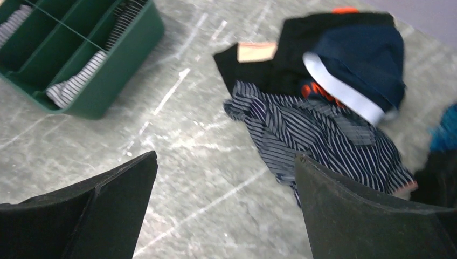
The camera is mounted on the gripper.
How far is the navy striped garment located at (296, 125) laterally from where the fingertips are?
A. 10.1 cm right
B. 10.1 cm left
A
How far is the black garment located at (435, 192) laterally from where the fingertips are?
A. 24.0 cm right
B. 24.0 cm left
A
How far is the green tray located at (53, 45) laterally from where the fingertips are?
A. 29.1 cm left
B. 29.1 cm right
A
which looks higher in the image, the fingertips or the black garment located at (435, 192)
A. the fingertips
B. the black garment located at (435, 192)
A
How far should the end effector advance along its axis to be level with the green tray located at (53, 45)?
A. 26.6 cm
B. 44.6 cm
A
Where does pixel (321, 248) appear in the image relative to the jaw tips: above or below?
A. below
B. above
A
